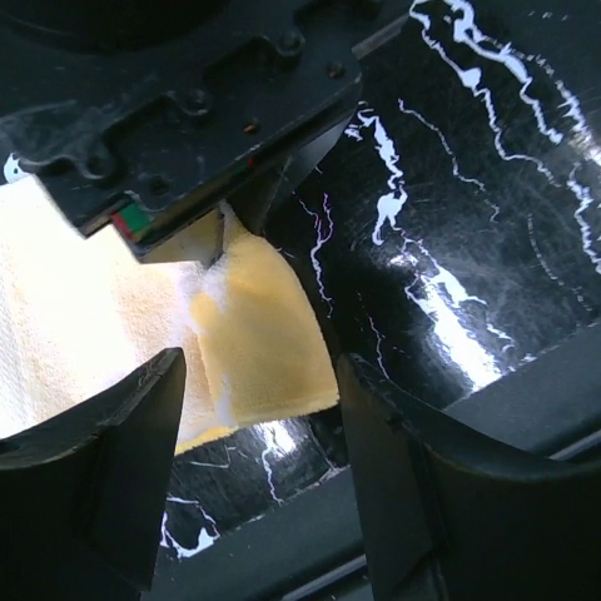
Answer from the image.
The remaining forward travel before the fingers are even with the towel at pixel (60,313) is 1.9 in.
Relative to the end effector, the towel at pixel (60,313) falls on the left.
